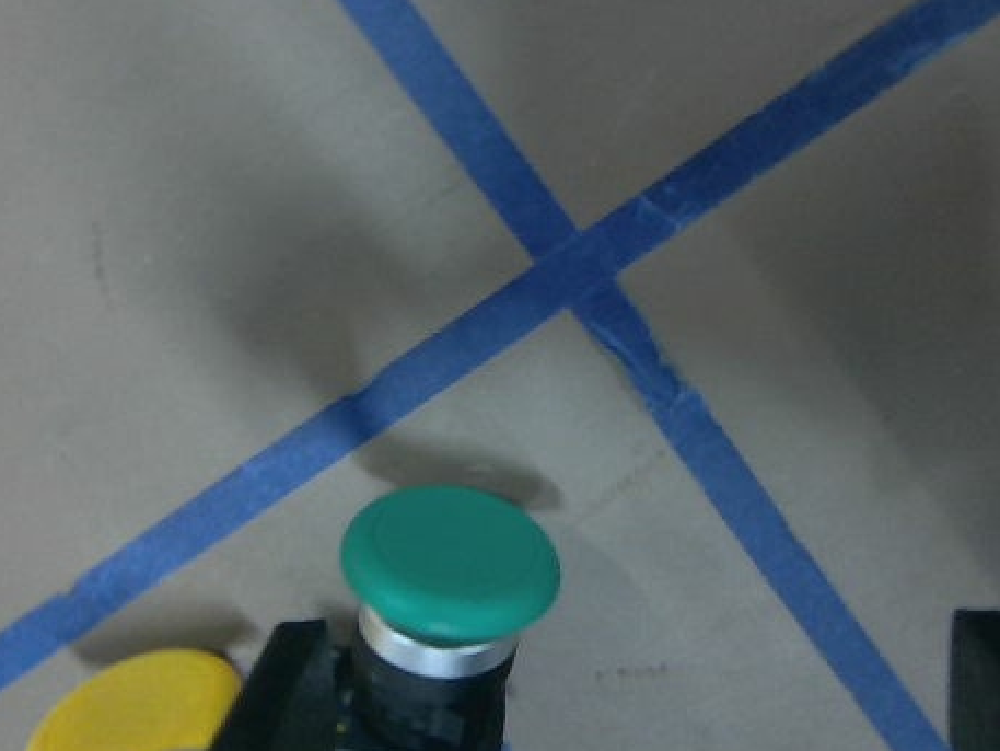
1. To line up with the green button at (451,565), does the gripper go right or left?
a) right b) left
b
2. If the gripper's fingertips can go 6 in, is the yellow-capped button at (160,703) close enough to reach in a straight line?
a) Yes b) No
a
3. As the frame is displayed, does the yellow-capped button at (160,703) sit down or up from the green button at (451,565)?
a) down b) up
a
